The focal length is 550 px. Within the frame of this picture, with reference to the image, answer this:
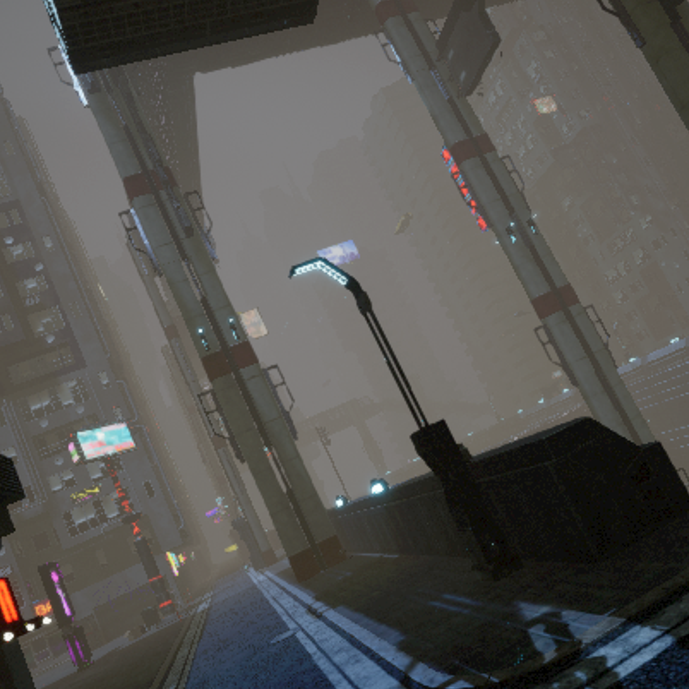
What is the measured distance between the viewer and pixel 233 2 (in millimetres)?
13456

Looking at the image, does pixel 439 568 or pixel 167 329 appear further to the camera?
pixel 167 329

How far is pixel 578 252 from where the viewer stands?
82.1 meters

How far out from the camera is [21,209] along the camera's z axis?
44223 mm

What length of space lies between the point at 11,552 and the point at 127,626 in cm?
942

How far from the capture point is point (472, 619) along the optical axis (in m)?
7.86

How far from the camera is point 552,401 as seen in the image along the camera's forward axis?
7513 cm

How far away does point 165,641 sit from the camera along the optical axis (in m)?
21.1

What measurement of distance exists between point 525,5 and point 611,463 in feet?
279

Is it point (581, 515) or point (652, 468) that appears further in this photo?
point (652, 468)

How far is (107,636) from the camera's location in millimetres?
34645

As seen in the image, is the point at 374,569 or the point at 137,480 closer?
the point at 374,569

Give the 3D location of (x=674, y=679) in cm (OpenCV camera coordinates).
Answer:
(274, 279, 430)

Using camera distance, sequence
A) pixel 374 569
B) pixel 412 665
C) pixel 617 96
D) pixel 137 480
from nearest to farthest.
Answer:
pixel 412 665 < pixel 374 569 < pixel 137 480 < pixel 617 96

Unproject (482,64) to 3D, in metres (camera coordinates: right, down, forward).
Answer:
(6.50, -12.99, 28.33)

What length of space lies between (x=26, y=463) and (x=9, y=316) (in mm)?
10779

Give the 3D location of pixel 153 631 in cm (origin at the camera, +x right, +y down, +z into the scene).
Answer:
(-1038, 1566, 2764)

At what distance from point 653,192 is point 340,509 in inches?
2510

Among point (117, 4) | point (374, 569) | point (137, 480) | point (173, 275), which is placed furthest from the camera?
point (137, 480)

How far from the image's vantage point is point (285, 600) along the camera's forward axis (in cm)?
1789

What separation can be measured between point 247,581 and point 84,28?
29.2 metres

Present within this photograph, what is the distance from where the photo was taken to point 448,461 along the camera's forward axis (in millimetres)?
9911

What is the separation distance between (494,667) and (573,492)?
10.3 feet
